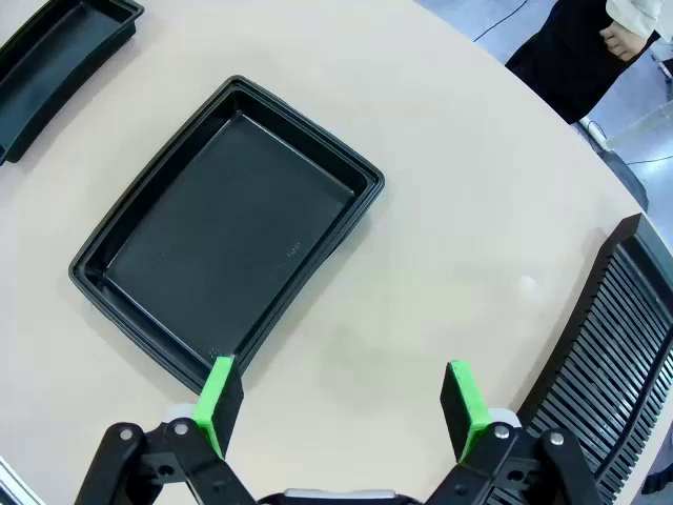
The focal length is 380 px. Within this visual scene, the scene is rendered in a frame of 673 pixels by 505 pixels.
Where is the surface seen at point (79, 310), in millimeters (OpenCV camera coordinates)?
(-193, 36, 235)

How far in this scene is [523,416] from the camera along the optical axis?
26.5cm

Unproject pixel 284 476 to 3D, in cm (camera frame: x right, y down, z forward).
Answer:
(-3.8, 15.4, 24.1)

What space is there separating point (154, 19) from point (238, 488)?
0.386 m

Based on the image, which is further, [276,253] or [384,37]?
[384,37]

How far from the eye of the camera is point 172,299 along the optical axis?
0.809 ft

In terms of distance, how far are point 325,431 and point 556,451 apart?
7.84 inches

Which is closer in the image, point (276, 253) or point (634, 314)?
point (276, 253)

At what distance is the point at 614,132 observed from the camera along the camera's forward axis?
1496mm

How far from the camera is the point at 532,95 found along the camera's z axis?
32.7cm

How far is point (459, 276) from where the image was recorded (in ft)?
0.933

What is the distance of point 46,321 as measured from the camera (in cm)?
22.9

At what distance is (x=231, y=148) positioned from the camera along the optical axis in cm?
26.9

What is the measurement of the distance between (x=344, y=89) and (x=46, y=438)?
14.97 inches

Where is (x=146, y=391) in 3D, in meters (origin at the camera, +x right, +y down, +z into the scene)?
(-0.136, 0.093, 0.235)

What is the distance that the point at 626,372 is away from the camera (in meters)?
0.273

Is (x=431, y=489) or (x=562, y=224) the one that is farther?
(x=562, y=224)

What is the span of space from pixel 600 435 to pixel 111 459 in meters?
0.370

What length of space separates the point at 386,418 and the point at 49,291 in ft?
0.907

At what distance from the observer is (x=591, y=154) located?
0.329 metres

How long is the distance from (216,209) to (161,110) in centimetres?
10.3
